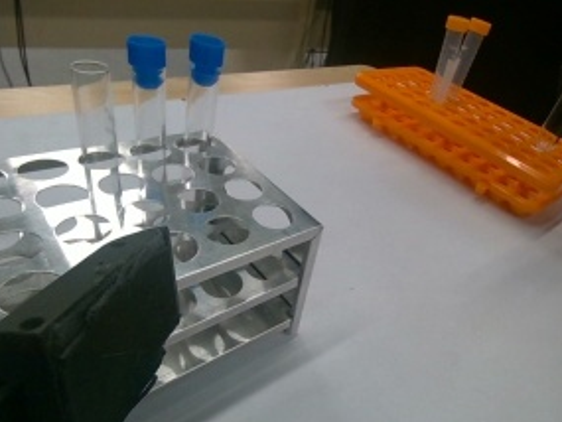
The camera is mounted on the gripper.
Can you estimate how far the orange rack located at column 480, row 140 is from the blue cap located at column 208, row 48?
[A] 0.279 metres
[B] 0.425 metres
[A] 0.279 metres
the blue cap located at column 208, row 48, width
0.014 metres
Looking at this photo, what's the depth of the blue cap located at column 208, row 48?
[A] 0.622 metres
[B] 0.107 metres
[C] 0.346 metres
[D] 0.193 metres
[D] 0.193 metres
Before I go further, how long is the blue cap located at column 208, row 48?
0.023 metres
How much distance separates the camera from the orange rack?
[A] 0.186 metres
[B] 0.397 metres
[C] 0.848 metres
[B] 0.397 metres
